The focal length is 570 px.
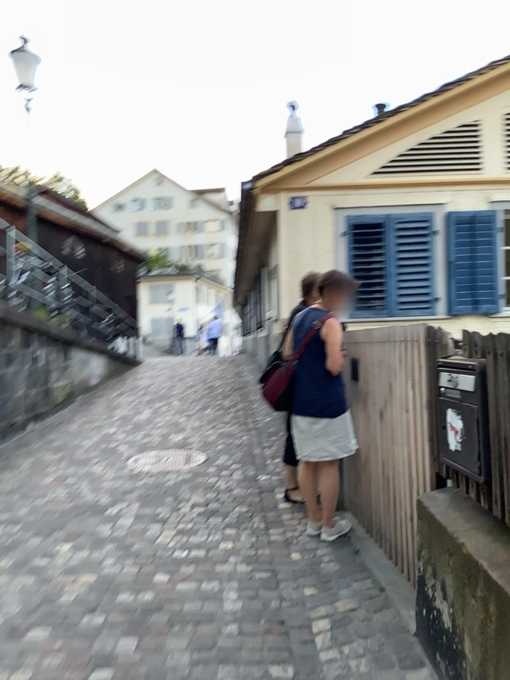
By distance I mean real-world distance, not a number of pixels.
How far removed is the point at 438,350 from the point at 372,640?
1.20m

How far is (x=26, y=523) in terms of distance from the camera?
140 inches

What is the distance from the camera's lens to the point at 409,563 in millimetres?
2447

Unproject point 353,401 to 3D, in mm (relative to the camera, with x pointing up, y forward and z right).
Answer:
(-411, 3398, 596)

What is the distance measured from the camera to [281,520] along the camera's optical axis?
3.62 meters

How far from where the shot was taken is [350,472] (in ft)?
12.0

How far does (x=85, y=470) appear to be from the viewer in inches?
184

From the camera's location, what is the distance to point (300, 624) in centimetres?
246

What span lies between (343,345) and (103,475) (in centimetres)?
235

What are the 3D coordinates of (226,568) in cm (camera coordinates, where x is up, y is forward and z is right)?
(-124, 298, -15)

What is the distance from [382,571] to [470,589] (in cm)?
115

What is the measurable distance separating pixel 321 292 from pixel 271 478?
5.84 feet

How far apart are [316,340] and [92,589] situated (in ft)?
5.83

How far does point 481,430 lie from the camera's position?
185 cm

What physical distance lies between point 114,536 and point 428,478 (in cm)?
199

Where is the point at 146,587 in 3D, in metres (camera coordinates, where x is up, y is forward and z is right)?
(-1.25, 2.78, -0.53)

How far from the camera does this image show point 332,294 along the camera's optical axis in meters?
3.41

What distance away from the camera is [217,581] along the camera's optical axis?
284 cm
